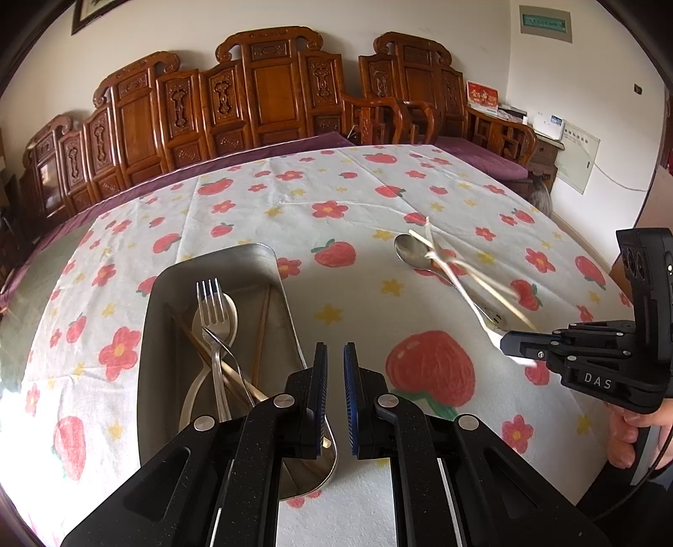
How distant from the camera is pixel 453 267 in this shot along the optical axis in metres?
0.28

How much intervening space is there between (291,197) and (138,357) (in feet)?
1.08

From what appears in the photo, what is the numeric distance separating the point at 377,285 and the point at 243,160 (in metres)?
0.91

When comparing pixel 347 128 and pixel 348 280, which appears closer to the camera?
pixel 348 280

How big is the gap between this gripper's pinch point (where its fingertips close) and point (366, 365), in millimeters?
82

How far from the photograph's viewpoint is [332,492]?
0.435 ft

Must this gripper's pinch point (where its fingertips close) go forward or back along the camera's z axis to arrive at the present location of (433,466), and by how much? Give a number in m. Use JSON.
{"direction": "back", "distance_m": 0.080}

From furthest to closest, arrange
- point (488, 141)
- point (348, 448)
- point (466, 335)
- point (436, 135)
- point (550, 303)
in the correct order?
1. point (488, 141)
2. point (436, 135)
3. point (550, 303)
4. point (466, 335)
5. point (348, 448)

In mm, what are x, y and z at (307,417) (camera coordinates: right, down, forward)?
(-9, 42, 76)

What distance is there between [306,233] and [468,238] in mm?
225

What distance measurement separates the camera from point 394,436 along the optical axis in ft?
0.22

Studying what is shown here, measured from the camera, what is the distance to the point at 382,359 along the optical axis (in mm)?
207

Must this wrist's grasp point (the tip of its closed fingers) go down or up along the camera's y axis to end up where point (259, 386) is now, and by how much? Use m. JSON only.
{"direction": "down", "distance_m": 0.045}

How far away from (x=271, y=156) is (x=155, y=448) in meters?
1.02

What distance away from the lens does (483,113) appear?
108.0 cm

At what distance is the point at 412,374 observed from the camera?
0.642 ft

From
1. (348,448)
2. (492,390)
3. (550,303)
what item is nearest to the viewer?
(348,448)

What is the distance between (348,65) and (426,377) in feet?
4.71

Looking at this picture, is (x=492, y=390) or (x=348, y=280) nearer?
(x=492, y=390)

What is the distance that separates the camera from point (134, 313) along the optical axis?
0.24m

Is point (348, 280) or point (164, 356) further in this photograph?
point (348, 280)

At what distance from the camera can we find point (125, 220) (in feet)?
1.35

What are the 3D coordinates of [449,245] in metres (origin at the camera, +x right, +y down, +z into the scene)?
(0.149, -0.054, 0.314)

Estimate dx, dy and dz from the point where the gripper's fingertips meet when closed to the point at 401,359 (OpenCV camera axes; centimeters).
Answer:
(5.4, 2.7, 7.5)

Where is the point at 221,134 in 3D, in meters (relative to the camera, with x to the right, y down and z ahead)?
(-0.537, -0.708, 0.972)

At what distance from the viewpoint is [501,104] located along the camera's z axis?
118.4 cm

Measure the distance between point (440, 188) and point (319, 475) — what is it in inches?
19.00
